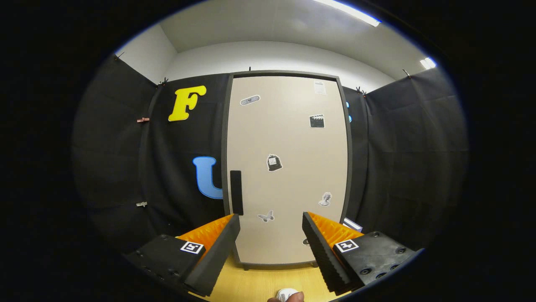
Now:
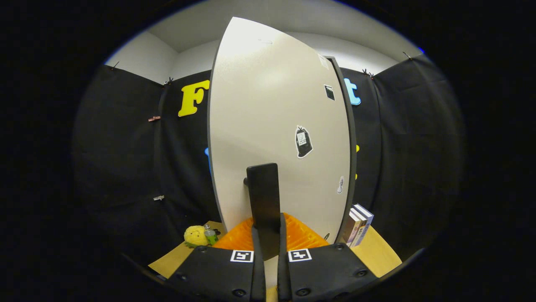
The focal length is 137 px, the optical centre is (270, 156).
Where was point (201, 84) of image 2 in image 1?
[196, 89]
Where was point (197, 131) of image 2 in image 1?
[187, 139]
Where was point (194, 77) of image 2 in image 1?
[190, 81]
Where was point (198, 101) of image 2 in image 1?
[191, 107]
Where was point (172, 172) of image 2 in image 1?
[157, 179]
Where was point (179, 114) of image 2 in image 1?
[169, 118]
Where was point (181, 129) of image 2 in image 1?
[170, 134]
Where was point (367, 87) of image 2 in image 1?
[358, 106]
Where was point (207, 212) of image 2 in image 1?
[191, 222]
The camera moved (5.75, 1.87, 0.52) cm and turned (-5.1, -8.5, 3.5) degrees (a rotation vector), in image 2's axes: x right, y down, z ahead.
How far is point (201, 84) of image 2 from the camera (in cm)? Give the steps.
Same point in image 1: (196, 89)
Lens distortion: too large to triangulate
Depth: about 77.5 cm
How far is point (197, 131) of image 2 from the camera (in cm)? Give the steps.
Same point in image 1: (187, 139)
Lens distortion: too large to triangulate
Depth: about 78.5 cm
